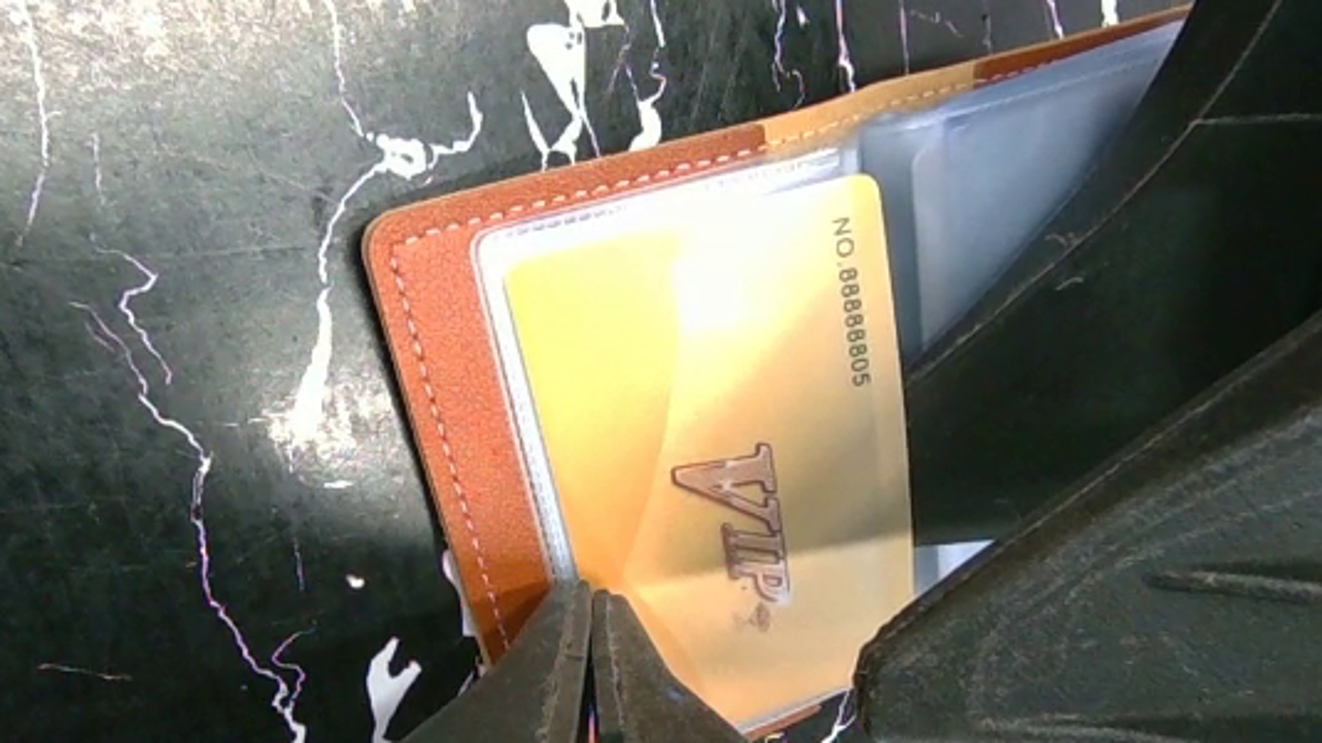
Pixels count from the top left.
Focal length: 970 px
* **width of the yellowish card seen at x=709, y=357 in scene:** 55 mm
